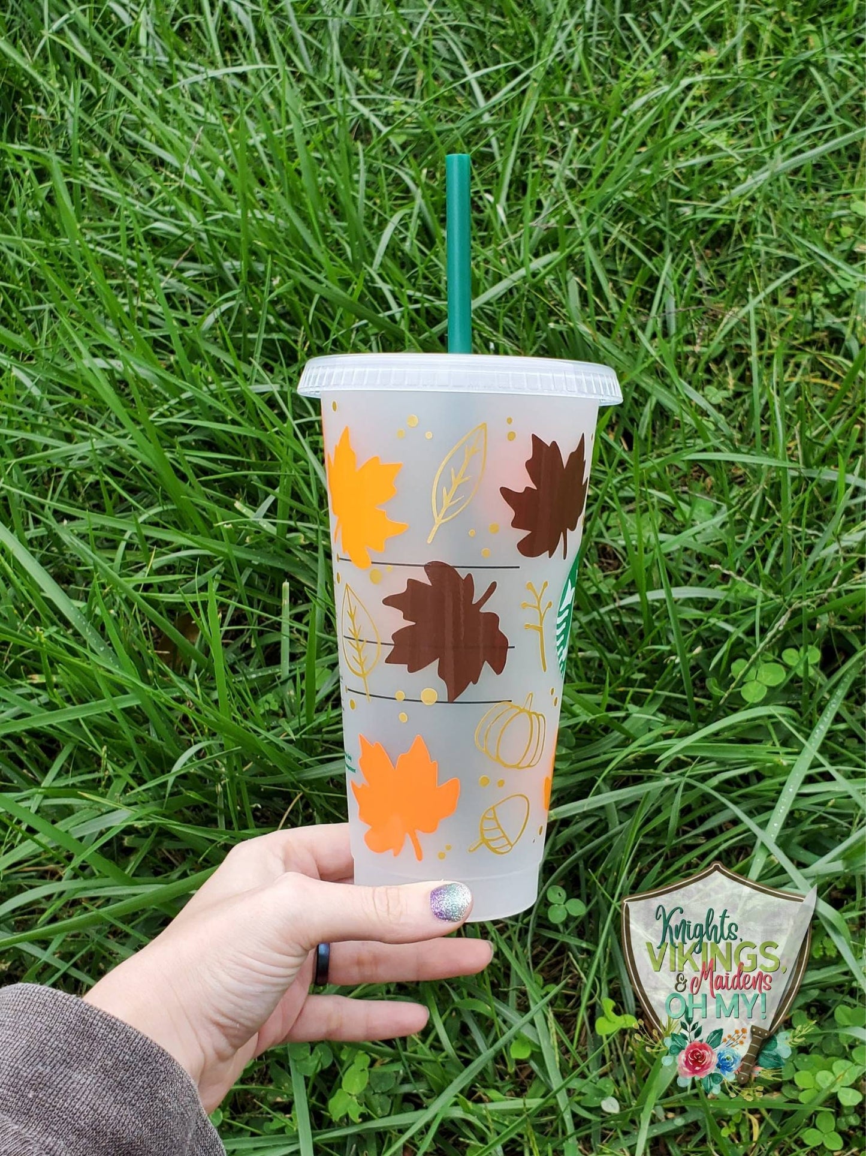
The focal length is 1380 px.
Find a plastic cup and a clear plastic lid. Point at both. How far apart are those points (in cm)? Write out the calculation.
Plastic cup: pixel (456, 604), depth ~ 43.5 cm
Clear plastic lid: pixel (460, 375), depth ~ 41.9 cm
Offset across the image ~ 7.0 cm
Depth offset = 43.5 - 41.9 = 1.6 cm
Straight-line distance = sqrt(offset across the image**2 + depth offset**2) = sqrt(7.0**2 + 1.6**2) = 7.2 cm
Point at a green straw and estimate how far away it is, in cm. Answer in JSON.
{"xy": [459, 250], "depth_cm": 45.3}
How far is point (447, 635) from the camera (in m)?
0.437
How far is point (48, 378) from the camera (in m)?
0.608
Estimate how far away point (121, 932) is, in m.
0.530
